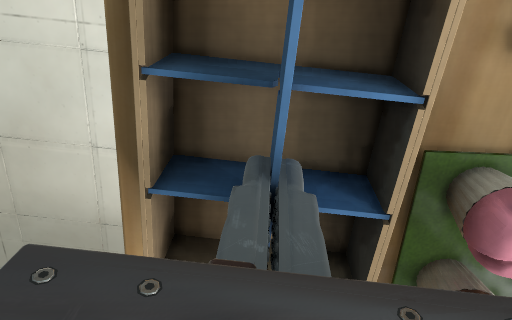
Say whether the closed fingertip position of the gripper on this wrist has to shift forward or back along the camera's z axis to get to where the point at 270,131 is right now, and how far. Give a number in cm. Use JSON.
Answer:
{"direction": "forward", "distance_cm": 5.3}

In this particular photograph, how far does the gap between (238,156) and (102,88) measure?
0.963 meters

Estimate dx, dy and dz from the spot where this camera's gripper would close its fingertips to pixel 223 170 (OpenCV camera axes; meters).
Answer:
(-0.027, -0.001, 0.049)

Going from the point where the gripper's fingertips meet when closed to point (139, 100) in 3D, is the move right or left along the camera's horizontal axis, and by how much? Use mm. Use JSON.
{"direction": "left", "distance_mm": 61}

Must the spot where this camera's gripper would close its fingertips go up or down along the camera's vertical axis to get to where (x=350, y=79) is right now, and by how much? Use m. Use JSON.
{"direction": "up", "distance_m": 0.048}

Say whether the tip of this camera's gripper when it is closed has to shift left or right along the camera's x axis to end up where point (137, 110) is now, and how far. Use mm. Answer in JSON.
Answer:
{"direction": "left", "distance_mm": 63}

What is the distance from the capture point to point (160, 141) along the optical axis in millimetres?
193

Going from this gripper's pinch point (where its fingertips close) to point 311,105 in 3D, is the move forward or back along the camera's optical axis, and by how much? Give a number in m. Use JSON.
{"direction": "forward", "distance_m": 0.044}

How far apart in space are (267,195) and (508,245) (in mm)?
136

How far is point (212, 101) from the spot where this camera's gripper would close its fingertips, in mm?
71

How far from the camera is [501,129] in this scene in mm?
220

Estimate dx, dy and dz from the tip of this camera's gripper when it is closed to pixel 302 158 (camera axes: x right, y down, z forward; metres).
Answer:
(0.022, -0.008, 0.059)

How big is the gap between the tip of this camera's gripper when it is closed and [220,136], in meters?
0.067

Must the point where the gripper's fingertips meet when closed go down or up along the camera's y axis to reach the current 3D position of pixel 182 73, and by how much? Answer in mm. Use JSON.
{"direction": "up", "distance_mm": 46}

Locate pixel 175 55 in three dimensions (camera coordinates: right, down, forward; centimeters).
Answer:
(-4.4, -5.7, 19.2)

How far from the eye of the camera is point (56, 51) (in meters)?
1.014

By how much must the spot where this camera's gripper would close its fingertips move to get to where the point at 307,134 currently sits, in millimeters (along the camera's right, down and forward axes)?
(24, -23, 52)

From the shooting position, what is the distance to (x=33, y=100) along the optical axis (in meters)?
1.081

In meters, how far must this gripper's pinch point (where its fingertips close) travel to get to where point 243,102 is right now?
0.063

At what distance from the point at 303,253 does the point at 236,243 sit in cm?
1.9
